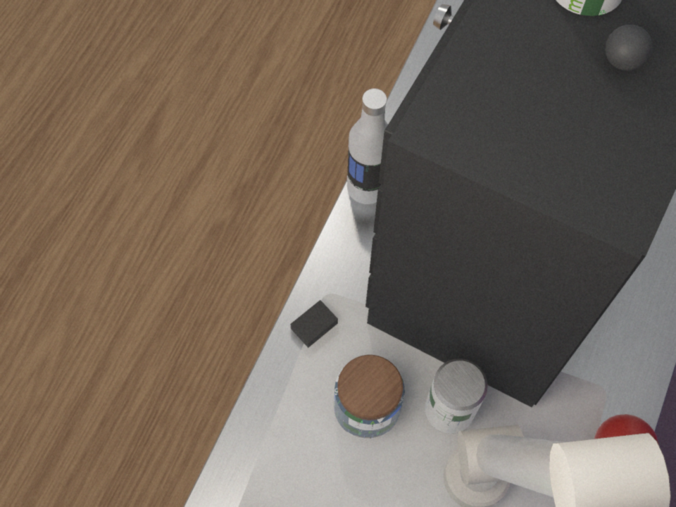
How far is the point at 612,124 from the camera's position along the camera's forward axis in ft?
2.981

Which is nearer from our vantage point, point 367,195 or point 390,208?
point 390,208

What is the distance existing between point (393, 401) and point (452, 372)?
8.0 cm

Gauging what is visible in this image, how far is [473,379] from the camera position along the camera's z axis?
118.3 centimetres

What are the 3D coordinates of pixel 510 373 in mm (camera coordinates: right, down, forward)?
(219, 152, 1229)

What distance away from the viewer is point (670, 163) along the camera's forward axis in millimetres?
893

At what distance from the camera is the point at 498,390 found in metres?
1.303

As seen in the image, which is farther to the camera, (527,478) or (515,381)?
(515,381)

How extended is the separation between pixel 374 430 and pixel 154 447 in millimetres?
965

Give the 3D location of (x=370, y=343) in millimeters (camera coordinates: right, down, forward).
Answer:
(45, 124, 1328)

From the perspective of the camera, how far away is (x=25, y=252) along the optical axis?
2.252 meters

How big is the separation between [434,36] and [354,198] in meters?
0.322

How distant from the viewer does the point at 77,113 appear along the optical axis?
2.411 meters

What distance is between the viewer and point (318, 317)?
1.322 metres

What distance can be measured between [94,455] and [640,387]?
47.98 inches

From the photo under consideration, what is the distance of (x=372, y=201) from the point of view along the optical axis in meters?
1.413

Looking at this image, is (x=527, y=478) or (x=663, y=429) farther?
(x=663, y=429)
